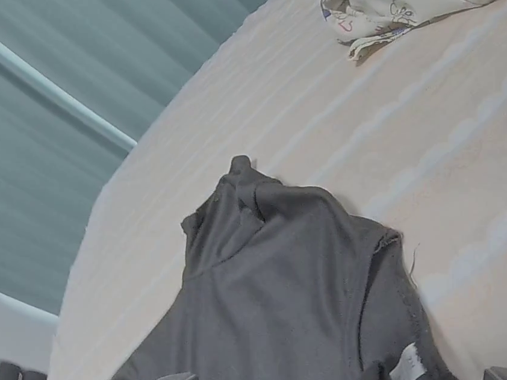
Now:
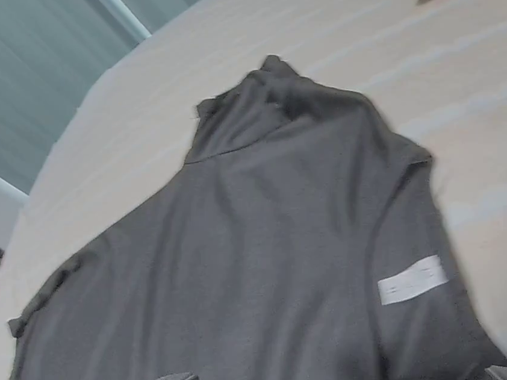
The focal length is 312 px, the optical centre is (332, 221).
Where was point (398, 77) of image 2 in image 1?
[353, 152]
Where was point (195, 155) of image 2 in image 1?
[191, 270]
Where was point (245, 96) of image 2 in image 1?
[224, 202]
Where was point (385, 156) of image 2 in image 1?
[352, 248]
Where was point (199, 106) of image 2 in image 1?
[183, 223]
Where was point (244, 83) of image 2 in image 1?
[220, 189]
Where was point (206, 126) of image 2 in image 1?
[195, 240]
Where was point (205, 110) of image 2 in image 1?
[191, 226]
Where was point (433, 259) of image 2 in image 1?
[414, 348]
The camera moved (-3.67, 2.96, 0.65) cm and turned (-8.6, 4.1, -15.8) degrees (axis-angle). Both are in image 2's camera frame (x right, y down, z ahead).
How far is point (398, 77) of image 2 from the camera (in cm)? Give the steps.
In image 1: (353, 152)
Lens distortion: too large to triangulate
Depth ≈ 25.4 cm
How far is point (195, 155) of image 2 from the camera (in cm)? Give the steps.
In image 1: (191, 270)
Lens distortion: too large to triangulate
Depth ≈ 31.1 cm
